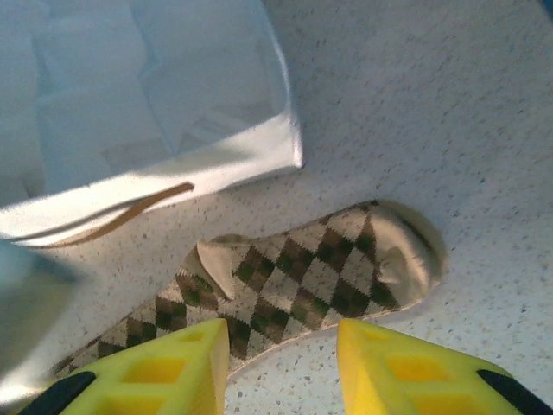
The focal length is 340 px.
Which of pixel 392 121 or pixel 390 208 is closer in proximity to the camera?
pixel 390 208

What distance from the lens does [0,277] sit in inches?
11.17

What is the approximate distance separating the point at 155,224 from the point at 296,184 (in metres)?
0.122

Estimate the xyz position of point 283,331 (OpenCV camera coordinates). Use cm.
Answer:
(0.4, 8.7, 24.3)

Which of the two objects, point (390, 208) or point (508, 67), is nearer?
point (390, 208)

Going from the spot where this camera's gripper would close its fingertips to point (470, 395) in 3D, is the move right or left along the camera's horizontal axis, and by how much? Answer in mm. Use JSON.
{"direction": "right", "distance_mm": 31}

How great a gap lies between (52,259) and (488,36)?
42.4 centimetres

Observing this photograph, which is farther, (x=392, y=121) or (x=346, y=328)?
(x=392, y=121)

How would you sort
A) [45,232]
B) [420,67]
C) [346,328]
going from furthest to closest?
[420,67]
[45,232]
[346,328]

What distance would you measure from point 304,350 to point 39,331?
213 millimetres

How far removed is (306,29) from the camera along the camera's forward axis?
31.7 cm

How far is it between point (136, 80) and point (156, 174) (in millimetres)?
88

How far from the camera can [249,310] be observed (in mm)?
247

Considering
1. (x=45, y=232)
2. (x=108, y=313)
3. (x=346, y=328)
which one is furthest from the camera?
(x=108, y=313)

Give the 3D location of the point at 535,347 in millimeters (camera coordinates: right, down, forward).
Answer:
(177, 93, 230)

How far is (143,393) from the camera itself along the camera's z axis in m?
0.058

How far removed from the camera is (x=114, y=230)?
0.285 meters

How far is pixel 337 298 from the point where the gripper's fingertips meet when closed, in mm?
155

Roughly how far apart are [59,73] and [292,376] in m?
0.273

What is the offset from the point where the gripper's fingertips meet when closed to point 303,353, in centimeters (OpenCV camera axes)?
(1.7, 6.9, 15.2)

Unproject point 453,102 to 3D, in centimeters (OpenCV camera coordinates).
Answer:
(14.8, -9.1, 28.2)

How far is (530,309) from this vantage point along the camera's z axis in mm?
237

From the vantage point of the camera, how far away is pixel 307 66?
1.004 feet

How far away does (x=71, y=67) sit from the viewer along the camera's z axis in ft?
0.784

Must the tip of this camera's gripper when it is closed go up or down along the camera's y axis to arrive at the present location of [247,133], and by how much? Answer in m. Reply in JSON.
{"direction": "up", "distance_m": 0.076}

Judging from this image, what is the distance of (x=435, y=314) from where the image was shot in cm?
24.2

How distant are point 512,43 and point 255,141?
0.259m
